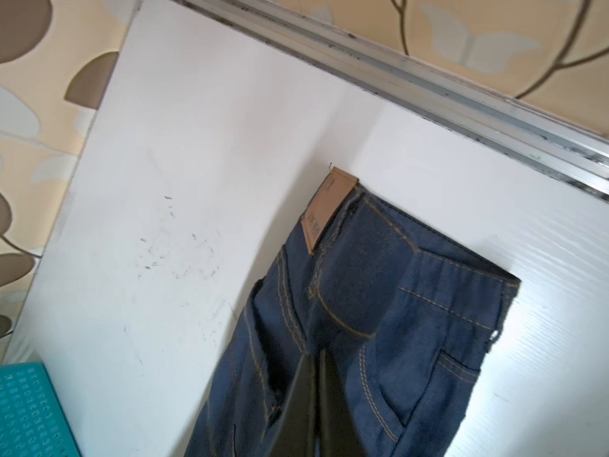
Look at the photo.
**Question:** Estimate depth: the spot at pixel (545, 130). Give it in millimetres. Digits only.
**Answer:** 235

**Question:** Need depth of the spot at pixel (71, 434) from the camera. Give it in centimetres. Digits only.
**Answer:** 42.5

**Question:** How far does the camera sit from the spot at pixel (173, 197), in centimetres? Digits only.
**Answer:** 35.6

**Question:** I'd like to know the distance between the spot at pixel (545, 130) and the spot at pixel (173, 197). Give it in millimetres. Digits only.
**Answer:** 431

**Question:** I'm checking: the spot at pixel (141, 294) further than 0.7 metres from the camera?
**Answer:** No

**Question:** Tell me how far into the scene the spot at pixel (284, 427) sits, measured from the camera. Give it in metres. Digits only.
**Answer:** 0.065

